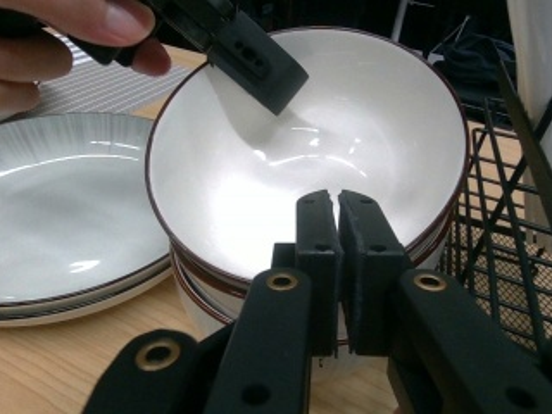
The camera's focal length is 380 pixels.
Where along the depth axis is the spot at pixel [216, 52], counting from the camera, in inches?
Its depth is about 6.1 inches.
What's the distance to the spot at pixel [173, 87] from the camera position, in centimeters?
That's 46.3 centimeters.
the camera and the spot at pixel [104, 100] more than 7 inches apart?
yep
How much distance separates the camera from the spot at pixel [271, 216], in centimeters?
16.7 centimeters.
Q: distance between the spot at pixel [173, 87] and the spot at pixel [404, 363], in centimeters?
Estimated: 45.5 centimeters.
